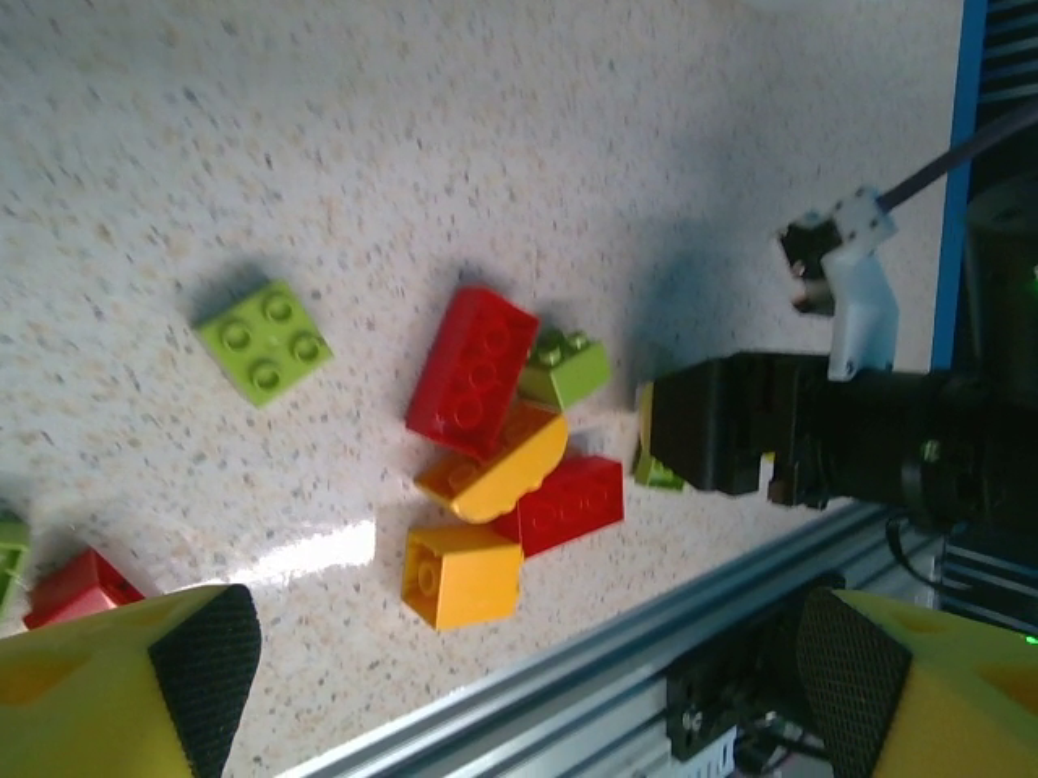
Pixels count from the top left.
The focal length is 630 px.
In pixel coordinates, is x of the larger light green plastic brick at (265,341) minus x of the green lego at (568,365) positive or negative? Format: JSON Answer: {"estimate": "negative"}
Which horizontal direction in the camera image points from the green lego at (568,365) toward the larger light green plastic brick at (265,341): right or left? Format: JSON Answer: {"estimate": "left"}
